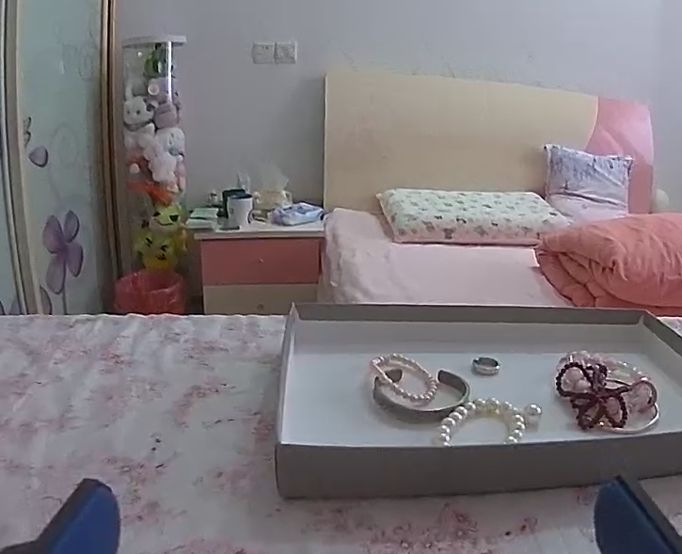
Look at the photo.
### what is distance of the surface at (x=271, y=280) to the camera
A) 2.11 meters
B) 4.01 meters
A) 2.11 meters

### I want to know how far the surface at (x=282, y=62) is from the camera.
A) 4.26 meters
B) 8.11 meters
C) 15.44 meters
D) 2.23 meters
D) 2.23 meters

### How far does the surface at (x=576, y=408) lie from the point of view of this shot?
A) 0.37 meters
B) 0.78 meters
A) 0.37 meters

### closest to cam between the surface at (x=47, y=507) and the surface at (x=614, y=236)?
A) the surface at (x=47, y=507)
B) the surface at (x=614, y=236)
A) the surface at (x=47, y=507)

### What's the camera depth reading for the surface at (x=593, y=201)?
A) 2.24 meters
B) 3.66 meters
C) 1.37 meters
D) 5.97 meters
A) 2.24 meters

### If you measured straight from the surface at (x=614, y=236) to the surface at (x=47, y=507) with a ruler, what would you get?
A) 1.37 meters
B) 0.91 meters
A) 1.37 meters

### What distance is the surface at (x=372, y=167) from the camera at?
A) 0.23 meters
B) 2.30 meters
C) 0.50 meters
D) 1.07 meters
B) 2.30 meters

